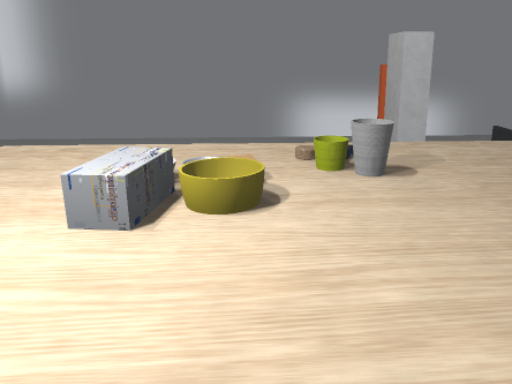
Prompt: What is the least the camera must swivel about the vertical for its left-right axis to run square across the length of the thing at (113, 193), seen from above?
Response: ~10 deg

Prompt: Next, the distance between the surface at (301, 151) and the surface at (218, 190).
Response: ~13.1 inches

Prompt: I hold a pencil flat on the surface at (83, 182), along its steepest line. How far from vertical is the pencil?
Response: ~0 deg

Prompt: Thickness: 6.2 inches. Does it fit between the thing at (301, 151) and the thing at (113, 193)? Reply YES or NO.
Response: YES

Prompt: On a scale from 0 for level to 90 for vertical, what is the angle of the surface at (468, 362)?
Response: ~0 deg

